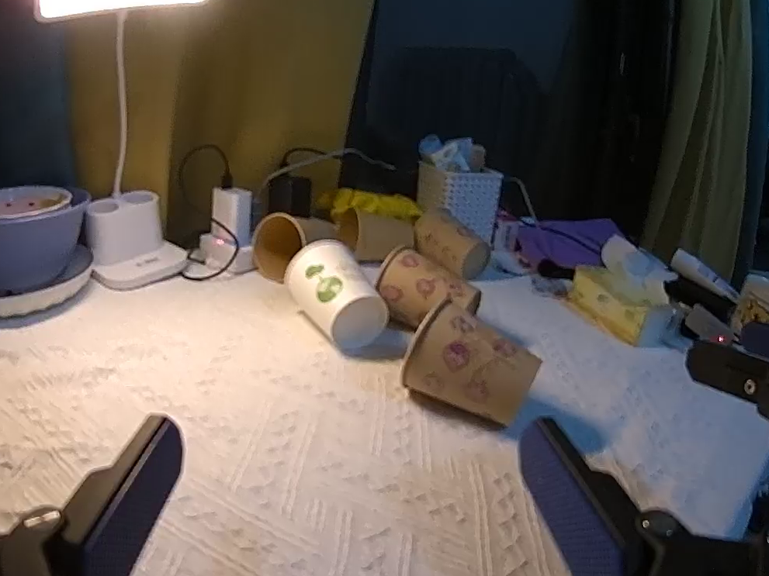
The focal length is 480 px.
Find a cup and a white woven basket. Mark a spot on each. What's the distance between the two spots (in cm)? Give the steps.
Cup: at (459, 360), depth ≈ 30.2 cm
White woven basket: at (472, 196), depth ≈ 64.2 cm
Difference in the image plane ≈ 21.1 cm
Depth difference = 64.2 − 30.2 = 34.0 cm
Straight-line distance = √(difference in the image plane² + depth difference²) = √(21.1² + 34.0²) = 40.0 cm
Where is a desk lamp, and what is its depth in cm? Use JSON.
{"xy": [132, 253], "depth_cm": 48.4}
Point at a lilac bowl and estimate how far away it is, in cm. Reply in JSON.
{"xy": [7, 256], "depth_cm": 34.4}
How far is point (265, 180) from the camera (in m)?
0.568
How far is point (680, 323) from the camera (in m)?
0.443
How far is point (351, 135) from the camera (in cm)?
64.0
